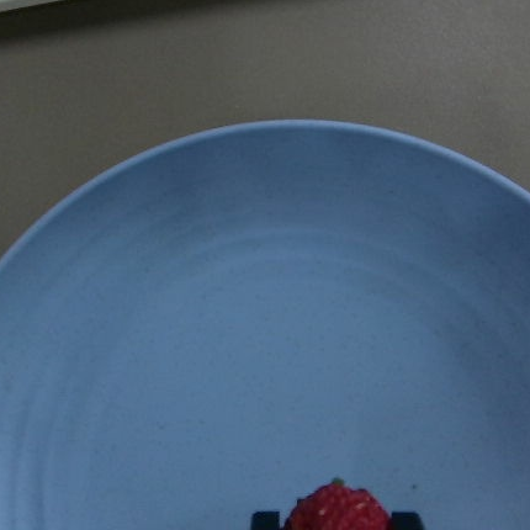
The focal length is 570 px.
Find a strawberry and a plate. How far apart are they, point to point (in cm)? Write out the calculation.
Strawberry: pixel (338, 505), depth ≈ 14.4 cm
Plate: pixel (273, 308), depth ≈ 18.6 cm
Gap in the image plane ≈ 4.8 cm
Depth gap = 18.6 − 14.4 = 4.2 cm
Total distance = √(gap in the image plane² + depth gap²) = √(4.8² + 4.2²) = 6.4 cm
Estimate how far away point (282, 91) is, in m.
0.21
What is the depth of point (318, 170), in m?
0.18
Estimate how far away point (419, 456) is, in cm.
17.4
